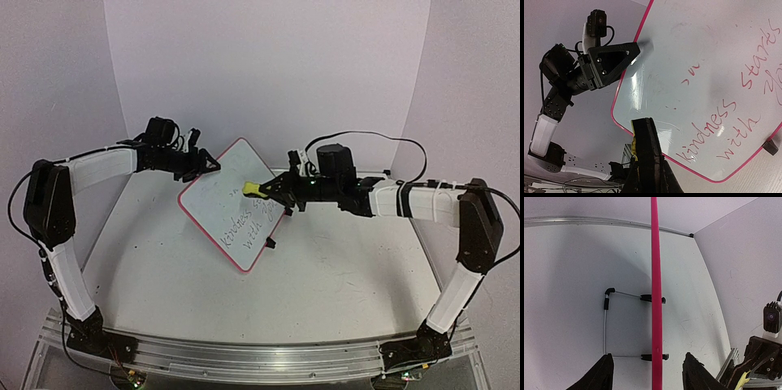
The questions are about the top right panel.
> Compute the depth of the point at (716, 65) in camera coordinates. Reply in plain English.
6.8 inches or so.
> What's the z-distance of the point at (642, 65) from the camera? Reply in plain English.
The camera is 8.6 inches from the point at (642, 65).
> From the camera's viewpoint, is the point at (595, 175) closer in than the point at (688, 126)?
no
